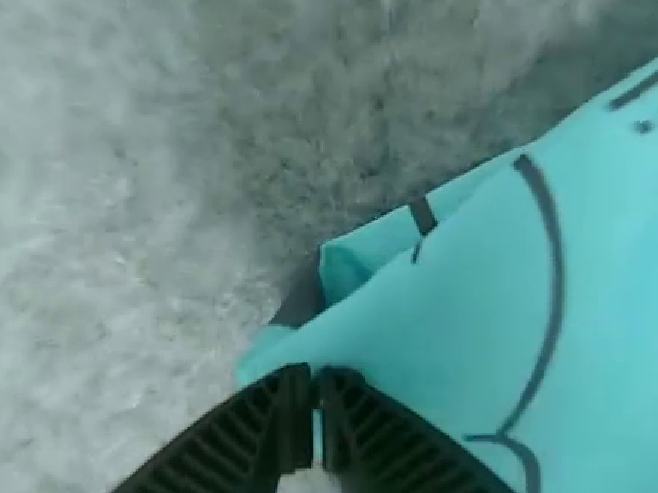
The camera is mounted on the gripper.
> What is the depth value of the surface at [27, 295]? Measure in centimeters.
14.6 cm
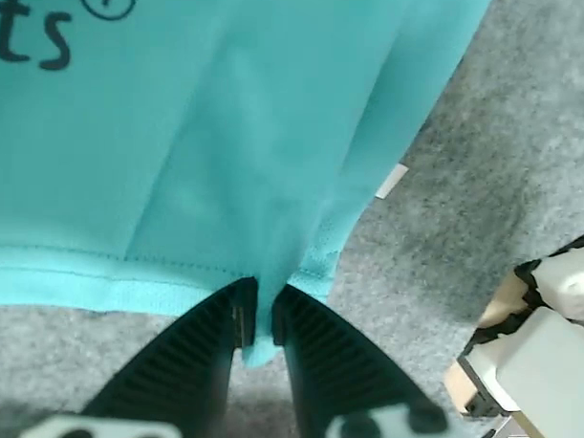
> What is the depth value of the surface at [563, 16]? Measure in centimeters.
13.1 cm
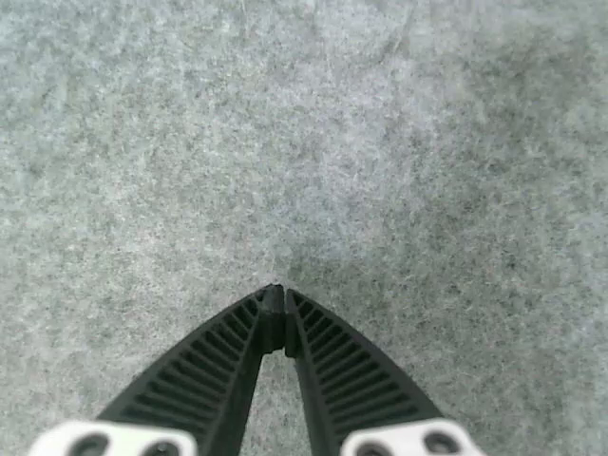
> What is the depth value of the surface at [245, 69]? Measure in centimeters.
14.2 cm
